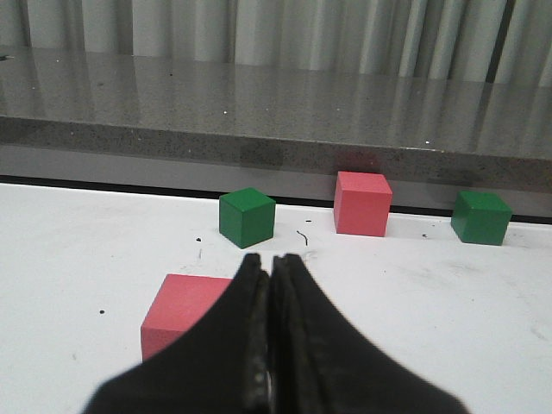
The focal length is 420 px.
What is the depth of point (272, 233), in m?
0.502
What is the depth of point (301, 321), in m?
0.084
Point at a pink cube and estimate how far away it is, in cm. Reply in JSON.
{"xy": [177, 313], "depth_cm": 29.0}
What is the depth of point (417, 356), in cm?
34.8
